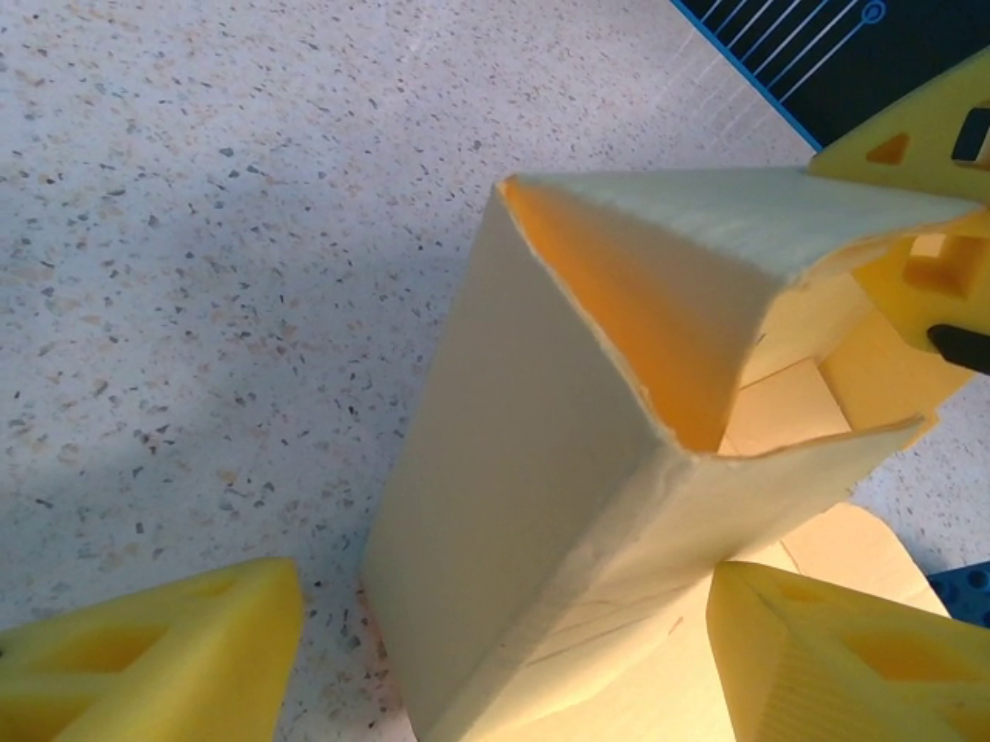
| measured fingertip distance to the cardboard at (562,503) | 3.1 centimeters |
